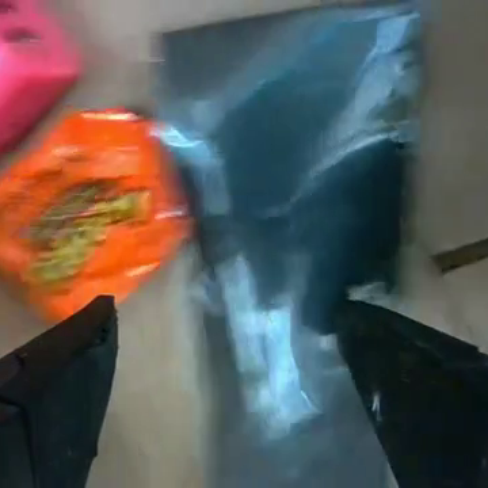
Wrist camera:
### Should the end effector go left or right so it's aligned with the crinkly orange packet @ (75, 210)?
left

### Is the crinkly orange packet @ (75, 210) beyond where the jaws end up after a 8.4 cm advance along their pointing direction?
No.

